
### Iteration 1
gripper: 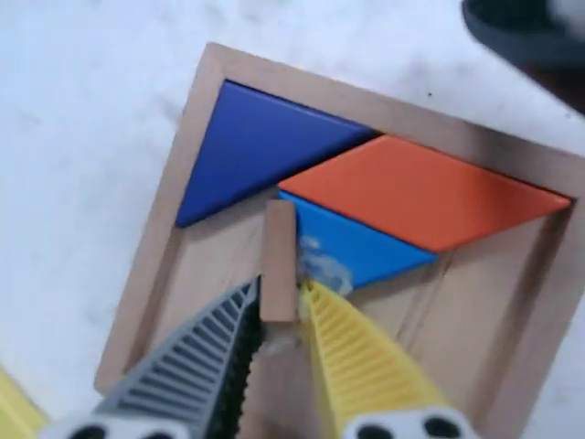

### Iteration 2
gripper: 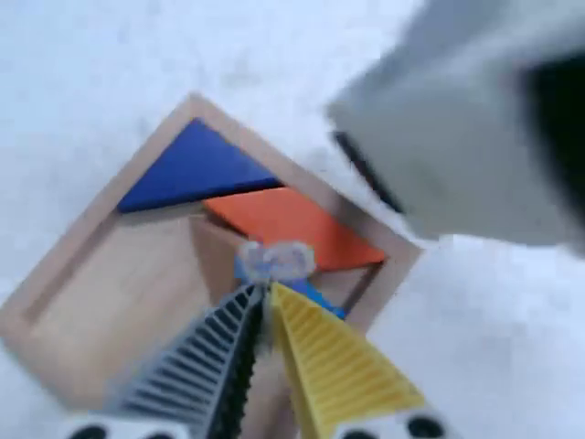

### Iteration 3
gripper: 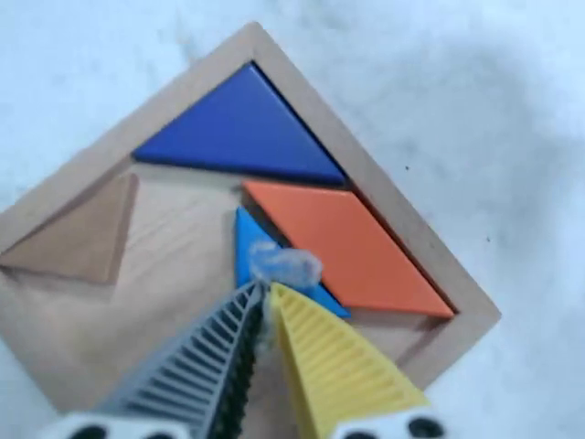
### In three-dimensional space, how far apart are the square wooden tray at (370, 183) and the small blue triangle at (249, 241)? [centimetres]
4.2

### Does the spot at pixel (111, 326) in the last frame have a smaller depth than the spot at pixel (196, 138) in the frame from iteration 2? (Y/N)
Y

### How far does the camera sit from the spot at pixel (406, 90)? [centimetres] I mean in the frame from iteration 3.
14.3

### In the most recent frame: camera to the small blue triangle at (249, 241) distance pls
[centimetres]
12.9

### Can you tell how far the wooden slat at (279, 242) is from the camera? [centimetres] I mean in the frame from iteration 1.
11.1

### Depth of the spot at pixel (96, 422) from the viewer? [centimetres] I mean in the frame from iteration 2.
7.3

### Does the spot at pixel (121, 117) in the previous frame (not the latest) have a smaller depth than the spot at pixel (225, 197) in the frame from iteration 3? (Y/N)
N

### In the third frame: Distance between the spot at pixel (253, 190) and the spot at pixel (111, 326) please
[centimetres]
6.1

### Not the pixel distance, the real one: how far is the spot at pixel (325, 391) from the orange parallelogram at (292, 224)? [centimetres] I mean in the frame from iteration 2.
8.3

